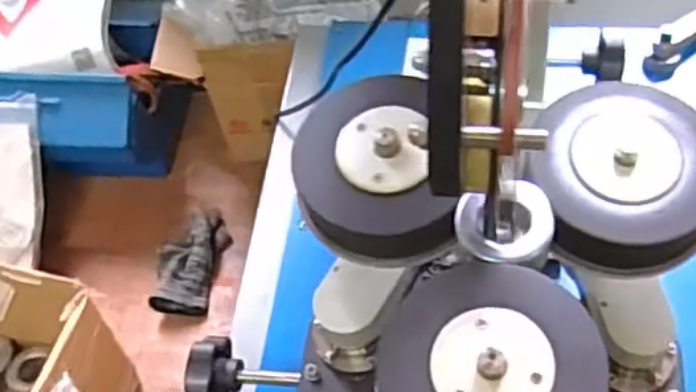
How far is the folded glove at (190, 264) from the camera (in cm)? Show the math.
Edges: (211, 210), (173, 316)
Physical span ≈ 14.6 cm
Apparent span = sqrt((211 - 173)^2 + (316 - 210)^2) = 113 px
Focal length ≈ 770 px
Distance from the camera = focal length * physical span / apparent span = 770 * 14.6 / 113 = 99.5 cm
